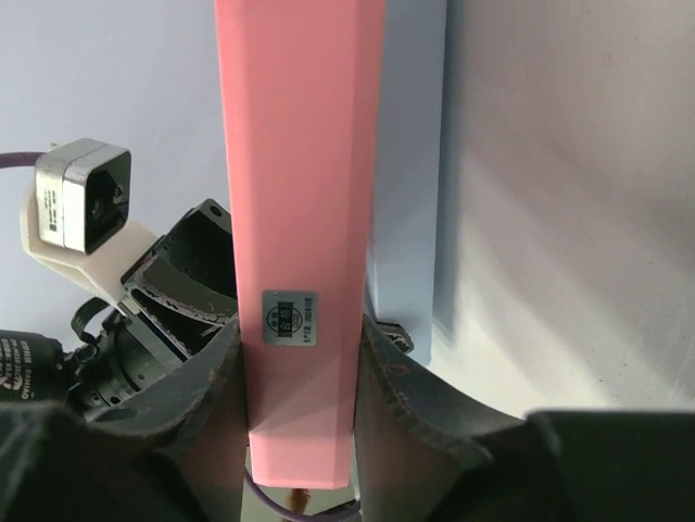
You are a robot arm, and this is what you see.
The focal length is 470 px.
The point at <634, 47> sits 10.1 centimeters from the camera.
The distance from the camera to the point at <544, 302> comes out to 15.4 centimeters.
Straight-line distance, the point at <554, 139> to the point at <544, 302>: 5.2 centimeters.
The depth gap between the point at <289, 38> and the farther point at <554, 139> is 4.5 centimeters.
